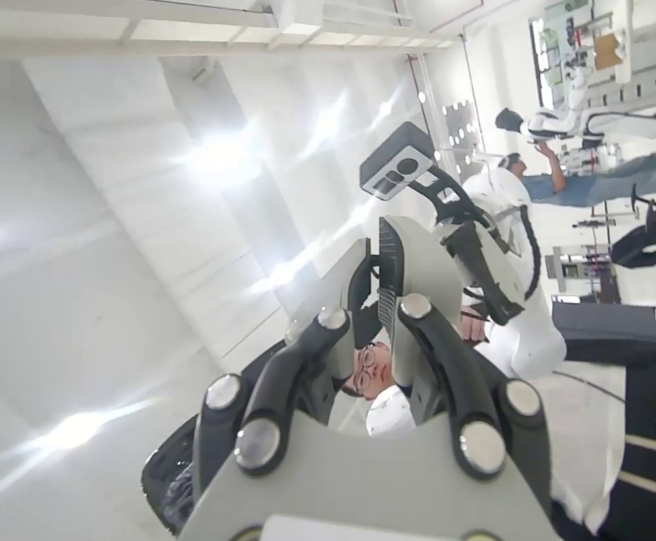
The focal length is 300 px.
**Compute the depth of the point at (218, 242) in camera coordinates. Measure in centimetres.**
About 515.2 cm.

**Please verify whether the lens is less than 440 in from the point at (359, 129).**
Yes.

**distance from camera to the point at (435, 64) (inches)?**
About 268.2 in.

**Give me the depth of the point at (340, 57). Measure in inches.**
About 230.0 in.

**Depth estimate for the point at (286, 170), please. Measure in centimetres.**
About 542.7 cm.

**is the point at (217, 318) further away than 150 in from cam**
Yes.

